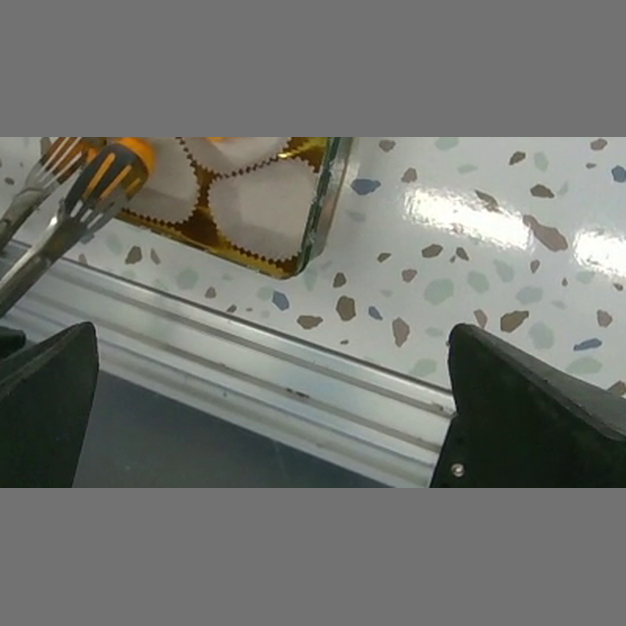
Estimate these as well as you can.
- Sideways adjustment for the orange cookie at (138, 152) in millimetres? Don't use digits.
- eighty-five millimetres to the left
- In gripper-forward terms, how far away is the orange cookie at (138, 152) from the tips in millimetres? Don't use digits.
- two hundred eighteen millimetres
